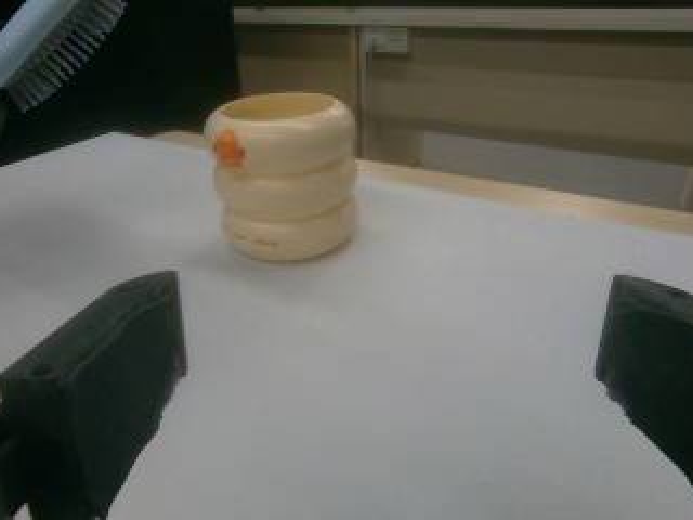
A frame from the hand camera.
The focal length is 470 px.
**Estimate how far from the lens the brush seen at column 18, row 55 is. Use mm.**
292 mm

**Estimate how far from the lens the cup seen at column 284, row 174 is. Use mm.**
301 mm

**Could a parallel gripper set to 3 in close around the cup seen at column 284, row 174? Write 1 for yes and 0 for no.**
0

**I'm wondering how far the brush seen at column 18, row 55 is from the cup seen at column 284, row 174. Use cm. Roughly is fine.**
18 cm

